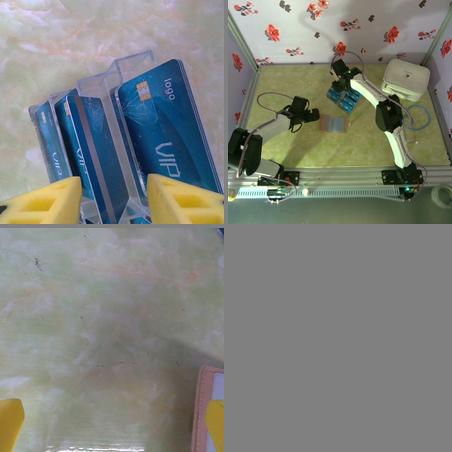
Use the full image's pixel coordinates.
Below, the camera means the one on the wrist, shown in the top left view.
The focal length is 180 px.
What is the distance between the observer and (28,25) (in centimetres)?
20.0

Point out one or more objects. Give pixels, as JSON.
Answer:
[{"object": "clear plastic slotted stand", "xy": [133, 65]}]

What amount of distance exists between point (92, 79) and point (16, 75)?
11.1 cm

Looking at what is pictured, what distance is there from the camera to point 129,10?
213 mm

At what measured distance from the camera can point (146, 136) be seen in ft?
0.379

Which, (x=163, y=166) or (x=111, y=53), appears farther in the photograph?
(x=111, y=53)

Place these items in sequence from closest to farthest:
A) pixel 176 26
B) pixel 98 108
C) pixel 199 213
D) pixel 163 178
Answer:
pixel 199 213 → pixel 163 178 → pixel 98 108 → pixel 176 26

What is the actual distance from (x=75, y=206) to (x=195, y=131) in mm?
68

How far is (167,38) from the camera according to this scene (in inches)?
8.45

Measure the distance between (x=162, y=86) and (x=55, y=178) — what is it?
0.139 metres

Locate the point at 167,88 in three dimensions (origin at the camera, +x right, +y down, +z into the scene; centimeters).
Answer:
(3.0, -1.3, 9.9)

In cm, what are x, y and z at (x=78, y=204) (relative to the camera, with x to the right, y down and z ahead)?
(-1.6, 4.5, 8.7)

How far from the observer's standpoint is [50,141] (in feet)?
0.548

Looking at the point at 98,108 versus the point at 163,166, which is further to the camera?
the point at 98,108

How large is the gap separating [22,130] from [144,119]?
0.454 ft

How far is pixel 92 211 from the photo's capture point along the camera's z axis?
145mm

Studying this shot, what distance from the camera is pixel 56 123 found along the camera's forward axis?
0.483ft

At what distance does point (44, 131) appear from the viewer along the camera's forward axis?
6.92 inches
